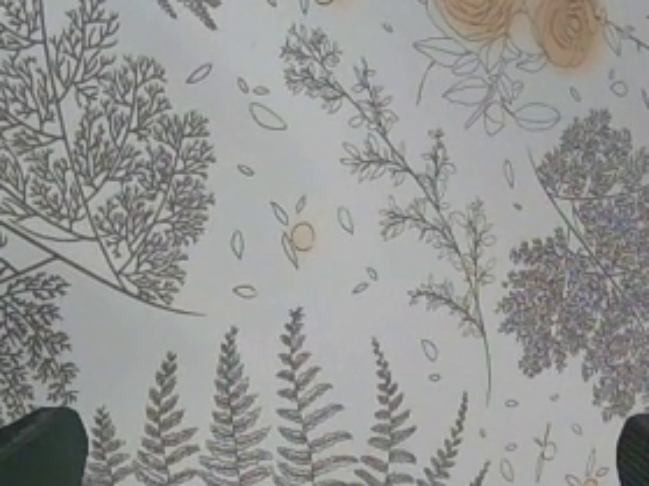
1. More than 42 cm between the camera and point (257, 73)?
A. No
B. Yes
A. No
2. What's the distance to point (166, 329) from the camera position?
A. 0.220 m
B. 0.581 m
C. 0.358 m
A. 0.220 m
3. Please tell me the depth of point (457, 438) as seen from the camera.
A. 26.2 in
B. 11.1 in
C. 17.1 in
B. 11.1 in
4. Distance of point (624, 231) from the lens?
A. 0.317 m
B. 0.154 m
A. 0.317 m
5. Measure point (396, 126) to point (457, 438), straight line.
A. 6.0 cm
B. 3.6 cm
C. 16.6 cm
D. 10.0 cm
D. 10.0 cm
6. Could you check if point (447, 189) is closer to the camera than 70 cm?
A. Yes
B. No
A. Yes
